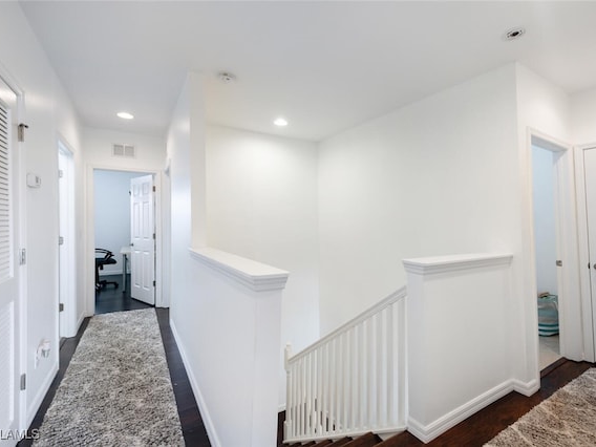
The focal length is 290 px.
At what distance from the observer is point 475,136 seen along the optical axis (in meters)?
2.53

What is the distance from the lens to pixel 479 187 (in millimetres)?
2503

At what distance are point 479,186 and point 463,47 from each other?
1.09 meters

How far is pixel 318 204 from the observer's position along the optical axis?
4651 millimetres

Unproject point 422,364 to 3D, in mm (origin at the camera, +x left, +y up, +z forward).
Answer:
(-775, -879, 1816)

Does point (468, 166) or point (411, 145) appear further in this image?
point (411, 145)

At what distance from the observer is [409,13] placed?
176cm

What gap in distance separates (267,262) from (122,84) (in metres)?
2.66

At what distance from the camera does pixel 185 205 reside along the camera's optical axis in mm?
2732

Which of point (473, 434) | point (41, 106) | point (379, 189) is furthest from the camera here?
point (379, 189)

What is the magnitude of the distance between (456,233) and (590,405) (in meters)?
1.49

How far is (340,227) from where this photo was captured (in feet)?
13.8

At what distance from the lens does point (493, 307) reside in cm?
219

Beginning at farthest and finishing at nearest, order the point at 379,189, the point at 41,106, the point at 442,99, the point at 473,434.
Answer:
the point at 379,189, the point at 442,99, the point at 41,106, the point at 473,434

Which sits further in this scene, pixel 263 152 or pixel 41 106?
pixel 263 152

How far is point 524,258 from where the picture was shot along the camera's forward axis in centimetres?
222

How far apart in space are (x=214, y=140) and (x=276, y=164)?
92 centimetres

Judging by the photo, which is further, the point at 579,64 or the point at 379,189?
the point at 379,189

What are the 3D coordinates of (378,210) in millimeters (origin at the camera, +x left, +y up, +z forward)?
(-981, 160, 3568)

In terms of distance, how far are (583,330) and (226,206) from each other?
408 centimetres

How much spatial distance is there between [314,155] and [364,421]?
3520 millimetres

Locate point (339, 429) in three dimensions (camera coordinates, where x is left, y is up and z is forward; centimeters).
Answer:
(-32, -159, 226)

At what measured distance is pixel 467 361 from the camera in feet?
6.59
